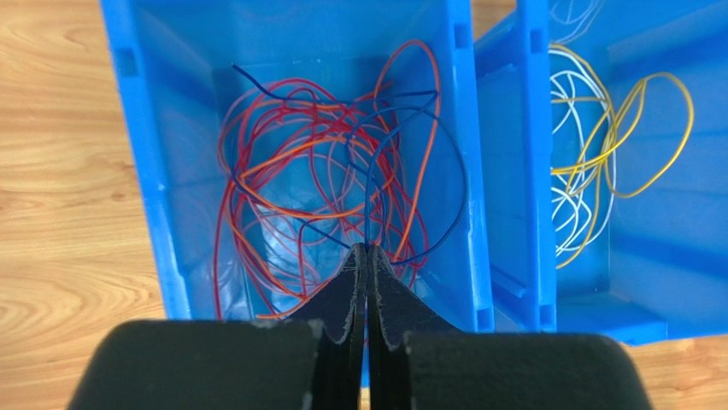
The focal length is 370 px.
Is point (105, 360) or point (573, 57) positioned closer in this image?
point (105, 360)

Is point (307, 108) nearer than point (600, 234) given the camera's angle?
Yes

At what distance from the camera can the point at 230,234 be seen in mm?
236

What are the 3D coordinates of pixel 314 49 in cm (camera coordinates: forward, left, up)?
(23.1, 3.5, 10.0)

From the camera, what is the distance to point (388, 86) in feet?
0.849

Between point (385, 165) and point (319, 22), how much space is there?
0.109m

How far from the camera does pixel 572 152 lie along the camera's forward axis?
0.298 m

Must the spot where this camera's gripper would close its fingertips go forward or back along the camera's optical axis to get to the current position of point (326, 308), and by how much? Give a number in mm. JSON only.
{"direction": "back", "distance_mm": 66}

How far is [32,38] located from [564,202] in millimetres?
393

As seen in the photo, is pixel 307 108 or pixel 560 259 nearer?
pixel 307 108

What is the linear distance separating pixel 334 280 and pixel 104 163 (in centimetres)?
23.0

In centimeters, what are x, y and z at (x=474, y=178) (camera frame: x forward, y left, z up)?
(17.4, -4.9, 1.4)

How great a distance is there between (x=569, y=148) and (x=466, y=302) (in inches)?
7.19

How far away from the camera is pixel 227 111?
25.0 centimetres

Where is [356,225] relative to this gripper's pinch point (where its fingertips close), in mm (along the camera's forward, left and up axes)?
(126, 9, 6)

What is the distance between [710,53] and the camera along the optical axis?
0.723ft

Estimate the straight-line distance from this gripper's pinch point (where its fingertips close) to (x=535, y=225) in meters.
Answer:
0.090

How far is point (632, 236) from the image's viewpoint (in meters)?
0.289

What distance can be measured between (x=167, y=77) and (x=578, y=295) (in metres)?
0.338

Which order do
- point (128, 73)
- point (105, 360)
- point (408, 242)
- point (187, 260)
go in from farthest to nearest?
point (408, 242)
point (187, 260)
point (128, 73)
point (105, 360)

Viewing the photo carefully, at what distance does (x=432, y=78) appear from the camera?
0.620 feet

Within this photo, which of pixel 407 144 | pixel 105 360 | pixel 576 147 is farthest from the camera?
pixel 576 147

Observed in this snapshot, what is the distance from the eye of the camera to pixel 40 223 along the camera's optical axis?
9.72 inches

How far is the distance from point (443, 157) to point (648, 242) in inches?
7.85

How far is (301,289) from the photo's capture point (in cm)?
27.7

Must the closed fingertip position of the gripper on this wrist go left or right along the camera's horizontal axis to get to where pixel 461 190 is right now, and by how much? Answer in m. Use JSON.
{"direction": "right", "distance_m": 0.046}

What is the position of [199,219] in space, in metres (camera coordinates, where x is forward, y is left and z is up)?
(0.187, 0.087, -0.006)
